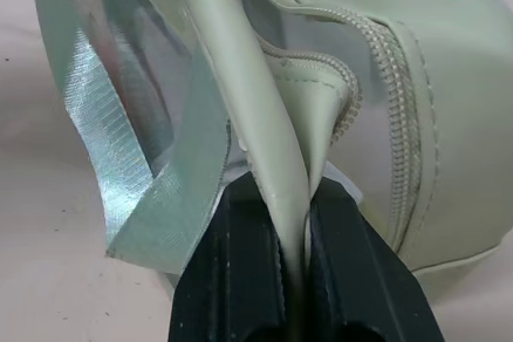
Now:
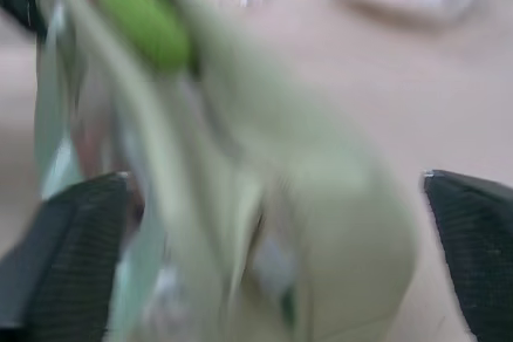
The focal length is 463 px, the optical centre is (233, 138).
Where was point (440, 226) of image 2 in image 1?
on the gripper
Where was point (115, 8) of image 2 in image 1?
out of view
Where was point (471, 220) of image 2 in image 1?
on the gripper
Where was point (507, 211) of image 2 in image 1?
on the gripper
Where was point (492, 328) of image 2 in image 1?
on the gripper
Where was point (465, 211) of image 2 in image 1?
on the gripper
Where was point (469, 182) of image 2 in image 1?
on the gripper
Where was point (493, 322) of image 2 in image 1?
on the gripper
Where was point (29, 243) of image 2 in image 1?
on the gripper
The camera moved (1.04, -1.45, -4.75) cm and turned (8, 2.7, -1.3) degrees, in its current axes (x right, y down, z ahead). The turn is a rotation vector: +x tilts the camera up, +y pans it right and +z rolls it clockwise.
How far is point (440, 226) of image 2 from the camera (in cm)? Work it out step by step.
Same point in image 1: it moves with the camera, so can't triangulate
Estimated depth ≈ 9.5 cm
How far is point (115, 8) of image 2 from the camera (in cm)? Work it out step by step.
Same point in image 1: out of view, so can't triangulate
Estimated depth ≈ 18.9 cm
